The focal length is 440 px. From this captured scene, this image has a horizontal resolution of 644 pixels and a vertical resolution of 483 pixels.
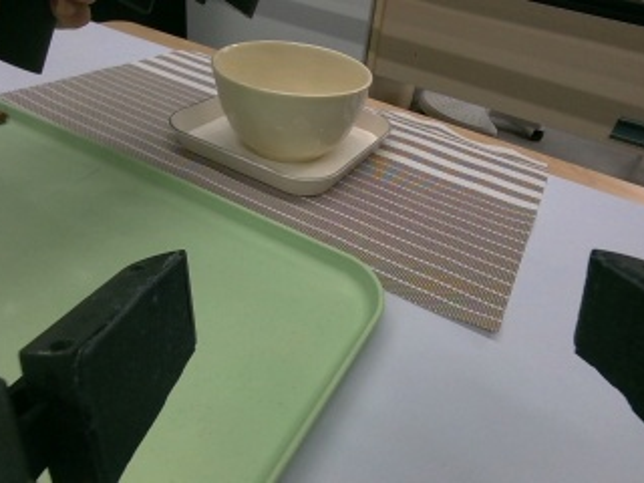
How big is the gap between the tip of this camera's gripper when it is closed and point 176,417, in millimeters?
117

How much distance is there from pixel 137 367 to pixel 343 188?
27.1cm

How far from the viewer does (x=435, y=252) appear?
283 mm

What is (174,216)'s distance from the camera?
0.28 m

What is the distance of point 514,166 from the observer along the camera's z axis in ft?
1.30

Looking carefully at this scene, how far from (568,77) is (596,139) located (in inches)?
8.14

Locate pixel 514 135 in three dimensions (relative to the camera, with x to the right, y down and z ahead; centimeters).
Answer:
(87.1, -47.9, 192.8)

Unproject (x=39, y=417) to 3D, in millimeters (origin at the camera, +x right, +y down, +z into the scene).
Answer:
(-38, 23, 60)

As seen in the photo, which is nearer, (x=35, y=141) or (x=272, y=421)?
(x=272, y=421)

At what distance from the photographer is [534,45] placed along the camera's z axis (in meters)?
1.19

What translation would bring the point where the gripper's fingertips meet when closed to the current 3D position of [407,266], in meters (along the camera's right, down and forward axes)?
(0.038, 0.007, 0.158)

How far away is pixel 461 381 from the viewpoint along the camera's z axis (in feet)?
0.68

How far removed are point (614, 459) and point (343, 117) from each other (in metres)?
0.25

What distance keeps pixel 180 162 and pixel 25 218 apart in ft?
0.36

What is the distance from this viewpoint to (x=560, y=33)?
1144mm

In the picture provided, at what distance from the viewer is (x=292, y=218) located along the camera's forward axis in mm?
295

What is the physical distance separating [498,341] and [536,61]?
1.25 m

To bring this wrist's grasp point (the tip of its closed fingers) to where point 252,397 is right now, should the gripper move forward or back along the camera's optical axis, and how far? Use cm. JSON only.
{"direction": "forward", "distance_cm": 7.6}

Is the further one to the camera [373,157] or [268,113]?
[373,157]

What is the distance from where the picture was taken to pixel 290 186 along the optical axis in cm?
31.1

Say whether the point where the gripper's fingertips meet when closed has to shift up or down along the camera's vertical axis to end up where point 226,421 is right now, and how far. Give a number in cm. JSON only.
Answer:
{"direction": "down", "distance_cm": 6.4}

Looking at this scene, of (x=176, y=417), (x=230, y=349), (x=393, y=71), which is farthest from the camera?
(x=393, y=71)

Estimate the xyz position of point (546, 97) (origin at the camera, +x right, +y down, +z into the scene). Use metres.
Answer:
(0.666, -0.427, 1.256)

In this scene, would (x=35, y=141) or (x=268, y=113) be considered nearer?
(x=268, y=113)

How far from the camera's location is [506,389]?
0.21m

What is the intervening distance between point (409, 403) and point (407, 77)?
4.668 ft

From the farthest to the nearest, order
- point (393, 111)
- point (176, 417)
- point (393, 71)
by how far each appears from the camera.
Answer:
point (393, 71) → point (393, 111) → point (176, 417)
